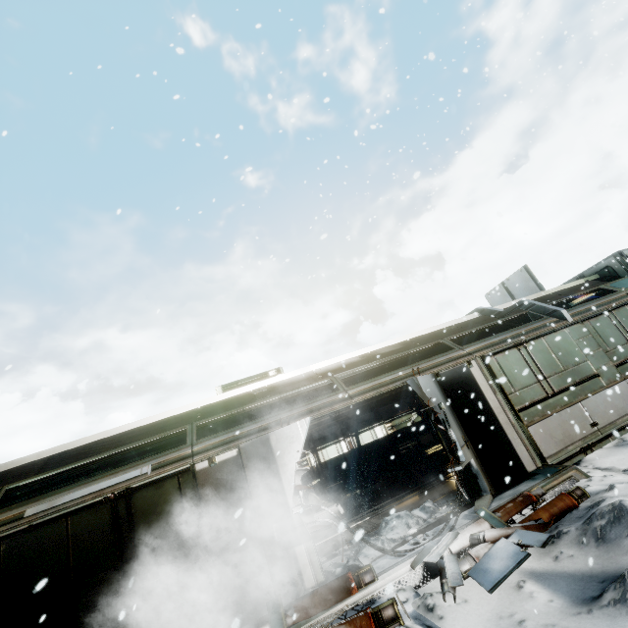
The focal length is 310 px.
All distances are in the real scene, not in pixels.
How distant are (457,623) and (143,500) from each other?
510 centimetres

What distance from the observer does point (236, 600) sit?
17.5 ft

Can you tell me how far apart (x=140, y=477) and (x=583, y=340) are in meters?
11.4

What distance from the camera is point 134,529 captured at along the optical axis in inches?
210

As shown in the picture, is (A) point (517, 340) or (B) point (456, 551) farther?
(A) point (517, 340)

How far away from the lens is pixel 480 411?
294 inches

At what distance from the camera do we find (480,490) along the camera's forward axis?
6496 millimetres

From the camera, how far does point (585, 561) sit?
406 centimetres

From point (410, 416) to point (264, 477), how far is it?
11.5m

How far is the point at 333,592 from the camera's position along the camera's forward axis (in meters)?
4.90

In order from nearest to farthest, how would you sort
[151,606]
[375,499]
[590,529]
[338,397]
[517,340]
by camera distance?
[590,529] → [151,606] → [338,397] → [517,340] → [375,499]

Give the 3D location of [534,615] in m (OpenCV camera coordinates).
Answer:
(2.56, 3.51, 3.65)

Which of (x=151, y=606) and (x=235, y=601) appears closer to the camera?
(x=151, y=606)

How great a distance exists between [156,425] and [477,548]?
7.71m

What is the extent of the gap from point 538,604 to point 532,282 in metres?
17.6

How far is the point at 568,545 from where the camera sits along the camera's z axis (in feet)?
14.5

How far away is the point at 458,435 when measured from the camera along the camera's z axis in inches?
265

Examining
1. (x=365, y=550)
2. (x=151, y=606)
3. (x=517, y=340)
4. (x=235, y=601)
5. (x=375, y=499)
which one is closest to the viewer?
(x=151, y=606)

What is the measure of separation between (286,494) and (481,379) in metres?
5.43

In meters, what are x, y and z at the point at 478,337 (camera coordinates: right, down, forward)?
(6.62, 0.93, 12.66)

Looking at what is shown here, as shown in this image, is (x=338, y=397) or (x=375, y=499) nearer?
(x=338, y=397)

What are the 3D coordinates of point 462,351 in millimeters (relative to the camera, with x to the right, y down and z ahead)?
(4065, 1033, 8586)

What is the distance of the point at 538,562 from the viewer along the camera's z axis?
177 inches
